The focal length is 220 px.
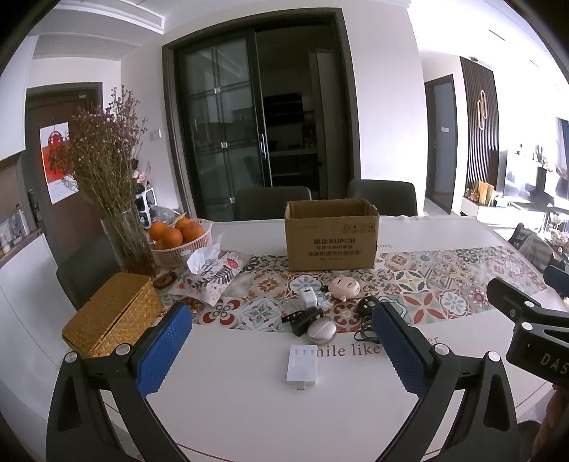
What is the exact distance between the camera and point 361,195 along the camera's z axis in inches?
40.57

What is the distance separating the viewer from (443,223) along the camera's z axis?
753 millimetres

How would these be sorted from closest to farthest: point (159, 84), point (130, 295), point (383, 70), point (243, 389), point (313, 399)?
point (313, 399)
point (243, 389)
point (130, 295)
point (383, 70)
point (159, 84)

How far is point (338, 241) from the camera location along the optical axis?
0.53 meters

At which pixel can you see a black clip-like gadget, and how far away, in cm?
(302, 316), 40.8 cm

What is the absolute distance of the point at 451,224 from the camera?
0.74 m

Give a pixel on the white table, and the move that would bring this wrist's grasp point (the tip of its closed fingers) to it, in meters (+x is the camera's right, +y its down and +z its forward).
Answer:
(248, 401), offset (-0.053, 0.222, 0.149)

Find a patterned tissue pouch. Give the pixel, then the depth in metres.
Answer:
[213, 275], 0.508 metres

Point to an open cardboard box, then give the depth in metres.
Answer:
[331,240], 0.526 metres

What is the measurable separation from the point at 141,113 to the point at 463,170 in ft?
12.54

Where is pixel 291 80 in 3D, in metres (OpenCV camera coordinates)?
(0.085, -1.419, 1.536)

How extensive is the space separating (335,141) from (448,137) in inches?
107.25

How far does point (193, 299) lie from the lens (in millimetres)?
518

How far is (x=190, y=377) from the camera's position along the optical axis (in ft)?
1.04

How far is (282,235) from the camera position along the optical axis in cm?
80.2

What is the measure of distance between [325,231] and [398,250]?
29.0 centimetres

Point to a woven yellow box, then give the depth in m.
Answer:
(112, 314), 0.334 m

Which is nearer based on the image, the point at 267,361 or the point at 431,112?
the point at 267,361

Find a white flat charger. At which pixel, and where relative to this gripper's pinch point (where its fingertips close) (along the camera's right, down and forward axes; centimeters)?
(302, 362), offset (3.5, 16.7, 19.5)

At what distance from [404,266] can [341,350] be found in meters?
0.33

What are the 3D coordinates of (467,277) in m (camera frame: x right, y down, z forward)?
(0.522, 0.102, 0.447)

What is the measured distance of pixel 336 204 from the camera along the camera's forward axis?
2.065ft

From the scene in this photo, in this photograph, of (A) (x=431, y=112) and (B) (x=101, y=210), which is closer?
(B) (x=101, y=210)
